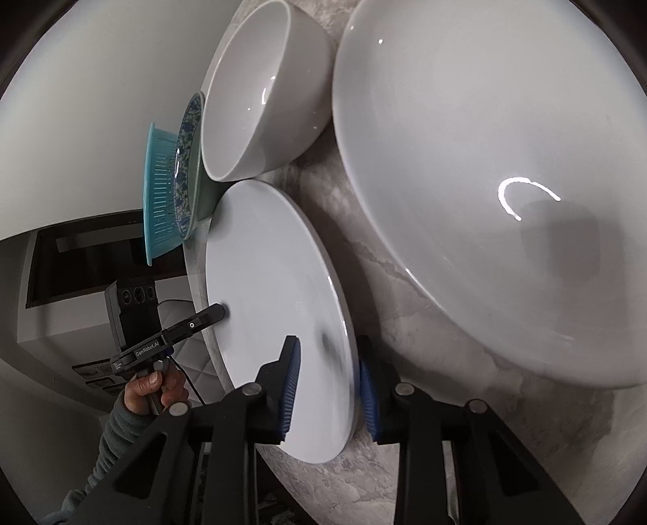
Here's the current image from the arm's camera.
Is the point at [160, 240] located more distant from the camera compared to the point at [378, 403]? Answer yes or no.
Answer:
Yes
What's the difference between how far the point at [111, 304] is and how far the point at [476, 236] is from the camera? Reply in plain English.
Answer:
Estimated 5.9 inches.
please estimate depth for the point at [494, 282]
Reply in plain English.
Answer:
About 3.1 inches from the camera.
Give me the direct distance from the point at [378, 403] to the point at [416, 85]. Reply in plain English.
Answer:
5.4 inches or so.
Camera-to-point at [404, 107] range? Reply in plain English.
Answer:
It's 3.6 inches away.
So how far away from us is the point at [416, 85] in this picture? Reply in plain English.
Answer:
Estimated at 3.3 inches.
